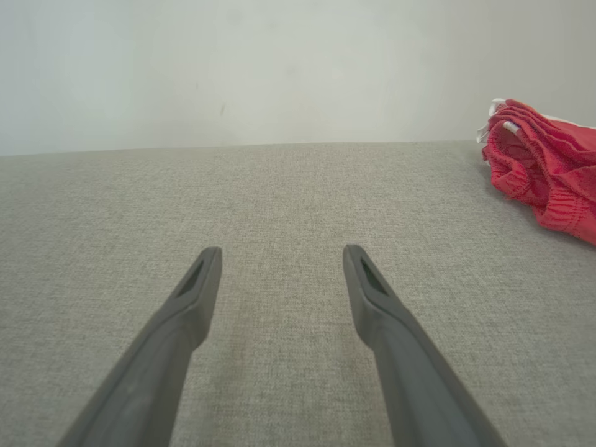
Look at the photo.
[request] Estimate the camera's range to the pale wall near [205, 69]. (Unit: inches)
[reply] 18.0
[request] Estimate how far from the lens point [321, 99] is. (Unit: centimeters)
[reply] 47.7
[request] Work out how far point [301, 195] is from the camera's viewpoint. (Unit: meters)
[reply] 0.241
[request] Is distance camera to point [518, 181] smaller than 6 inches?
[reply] No
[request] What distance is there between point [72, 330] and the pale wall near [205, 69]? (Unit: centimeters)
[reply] 42.1
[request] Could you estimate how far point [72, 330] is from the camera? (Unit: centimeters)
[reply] 14.4
